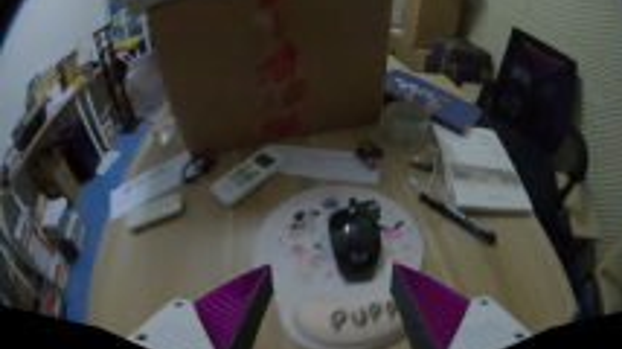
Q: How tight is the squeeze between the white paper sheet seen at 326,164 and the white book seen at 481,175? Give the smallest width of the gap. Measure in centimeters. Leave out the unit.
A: 12.0
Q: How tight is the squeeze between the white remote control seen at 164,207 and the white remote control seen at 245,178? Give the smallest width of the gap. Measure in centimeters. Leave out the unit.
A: 5.0
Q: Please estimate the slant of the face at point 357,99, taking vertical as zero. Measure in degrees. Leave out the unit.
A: 2
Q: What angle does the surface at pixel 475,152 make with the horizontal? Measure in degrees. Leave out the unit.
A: 0
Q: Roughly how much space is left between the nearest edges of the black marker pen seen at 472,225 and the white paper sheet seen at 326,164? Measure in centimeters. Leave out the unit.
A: 7.7
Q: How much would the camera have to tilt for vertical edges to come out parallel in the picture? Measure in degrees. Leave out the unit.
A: 44
